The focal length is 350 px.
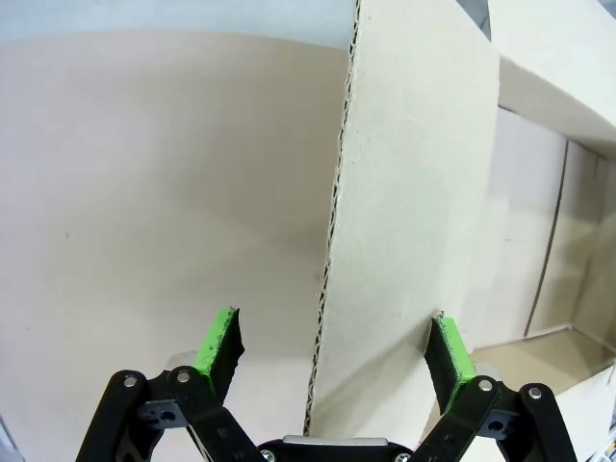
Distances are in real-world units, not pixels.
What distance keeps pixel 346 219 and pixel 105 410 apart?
9.3 centimetres

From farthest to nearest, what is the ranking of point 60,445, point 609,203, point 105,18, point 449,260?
point 609,203 → point 60,445 → point 105,18 → point 449,260

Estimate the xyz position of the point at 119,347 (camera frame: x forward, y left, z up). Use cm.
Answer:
(24.4, 15.2, -9.0)

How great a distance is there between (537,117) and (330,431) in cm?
30.7

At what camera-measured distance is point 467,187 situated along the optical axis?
0.142 m

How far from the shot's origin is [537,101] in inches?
8.30

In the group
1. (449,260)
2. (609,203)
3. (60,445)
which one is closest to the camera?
(449,260)

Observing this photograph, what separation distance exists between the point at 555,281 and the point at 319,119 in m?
0.345

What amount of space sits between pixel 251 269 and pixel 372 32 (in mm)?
196

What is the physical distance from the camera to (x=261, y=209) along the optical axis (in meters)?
0.249

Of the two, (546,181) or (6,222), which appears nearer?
(6,222)

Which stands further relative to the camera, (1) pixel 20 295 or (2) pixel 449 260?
(1) pixel 20 295

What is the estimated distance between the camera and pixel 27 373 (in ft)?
0.732

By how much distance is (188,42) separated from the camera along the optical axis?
0.204m

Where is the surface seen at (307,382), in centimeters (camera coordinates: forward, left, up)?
(29.8, 0.0, -13.3)

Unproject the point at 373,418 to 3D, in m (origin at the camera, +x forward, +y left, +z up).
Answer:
(0.141, -0.030, -0.082)

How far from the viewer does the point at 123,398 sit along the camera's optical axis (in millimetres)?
86

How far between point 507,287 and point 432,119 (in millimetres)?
278

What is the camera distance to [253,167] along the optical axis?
24.0 cm

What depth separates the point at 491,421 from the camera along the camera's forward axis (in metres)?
0.088

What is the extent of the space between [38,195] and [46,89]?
7.8 cm

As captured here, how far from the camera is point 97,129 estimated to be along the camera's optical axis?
0.202m

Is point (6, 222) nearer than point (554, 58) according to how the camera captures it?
No
